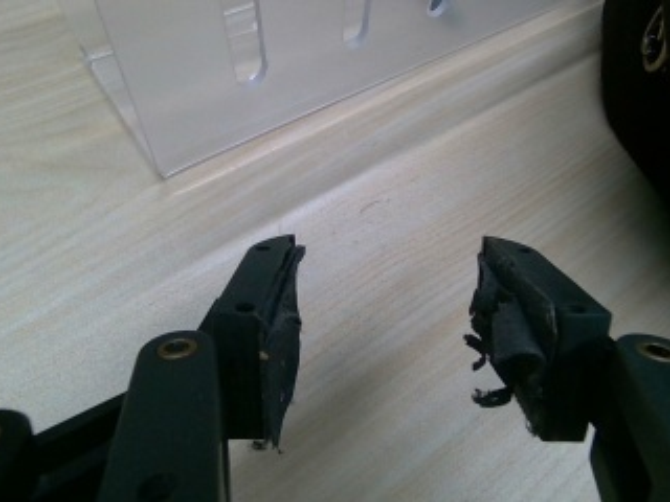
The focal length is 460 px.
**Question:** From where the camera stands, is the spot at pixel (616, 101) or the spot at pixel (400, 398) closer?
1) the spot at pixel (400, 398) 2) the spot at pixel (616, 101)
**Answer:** 1

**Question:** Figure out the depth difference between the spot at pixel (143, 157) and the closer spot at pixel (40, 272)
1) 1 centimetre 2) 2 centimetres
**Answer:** 2

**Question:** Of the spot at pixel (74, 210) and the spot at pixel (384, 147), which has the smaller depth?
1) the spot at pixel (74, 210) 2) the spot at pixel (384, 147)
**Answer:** 1

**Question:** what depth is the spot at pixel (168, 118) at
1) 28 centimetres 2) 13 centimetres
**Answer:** 2

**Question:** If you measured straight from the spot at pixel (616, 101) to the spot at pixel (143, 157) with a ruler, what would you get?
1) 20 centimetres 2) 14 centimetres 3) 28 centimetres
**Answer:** 1

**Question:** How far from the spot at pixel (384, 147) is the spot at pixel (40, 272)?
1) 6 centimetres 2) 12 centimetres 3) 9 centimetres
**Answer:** 2

